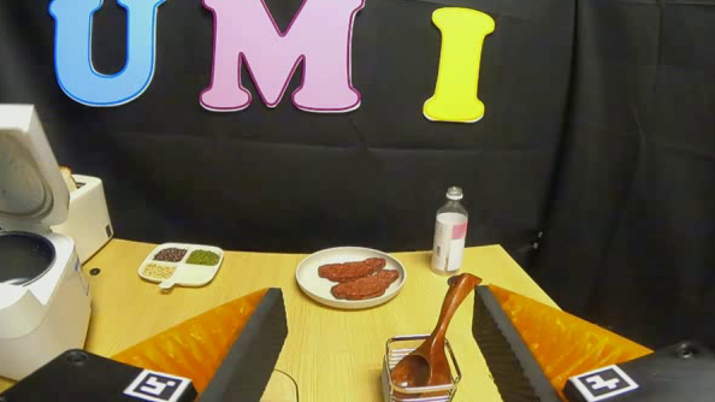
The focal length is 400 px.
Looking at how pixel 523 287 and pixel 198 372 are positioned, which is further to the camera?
pixel 523 287

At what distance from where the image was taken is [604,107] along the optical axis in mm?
869

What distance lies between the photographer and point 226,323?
124mm

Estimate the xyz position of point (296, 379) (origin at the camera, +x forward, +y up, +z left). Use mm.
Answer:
(480, -284, 84)

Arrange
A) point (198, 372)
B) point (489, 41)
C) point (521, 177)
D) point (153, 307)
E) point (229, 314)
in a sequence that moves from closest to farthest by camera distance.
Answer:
point (198, 372), point (229, 314), point (153, 307), point (489, 41), point (521, 177)

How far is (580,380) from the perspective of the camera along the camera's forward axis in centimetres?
7.1

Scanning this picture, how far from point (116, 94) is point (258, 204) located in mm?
442

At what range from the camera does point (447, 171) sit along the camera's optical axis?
969 mm

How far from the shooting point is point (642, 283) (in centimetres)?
75.9

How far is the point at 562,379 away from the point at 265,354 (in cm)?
9.3

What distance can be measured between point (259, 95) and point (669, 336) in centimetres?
116.9

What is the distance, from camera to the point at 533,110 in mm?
968

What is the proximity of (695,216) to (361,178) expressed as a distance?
80.4cm

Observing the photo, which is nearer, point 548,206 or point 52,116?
point 52,116

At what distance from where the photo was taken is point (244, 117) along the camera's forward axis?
0.820 metres

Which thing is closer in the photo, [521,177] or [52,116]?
[52,116]

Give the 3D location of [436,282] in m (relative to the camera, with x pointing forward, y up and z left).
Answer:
(0.726, -0.182, -0.147)

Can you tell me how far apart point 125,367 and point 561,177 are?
3.818ft

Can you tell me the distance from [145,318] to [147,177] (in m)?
0.402

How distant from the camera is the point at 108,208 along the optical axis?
81.0 cm

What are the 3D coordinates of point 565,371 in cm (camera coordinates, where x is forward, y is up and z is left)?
(8.4, -5.5, -5.2)

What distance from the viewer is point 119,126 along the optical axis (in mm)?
756

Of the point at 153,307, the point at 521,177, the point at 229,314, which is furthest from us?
the point at 521,177
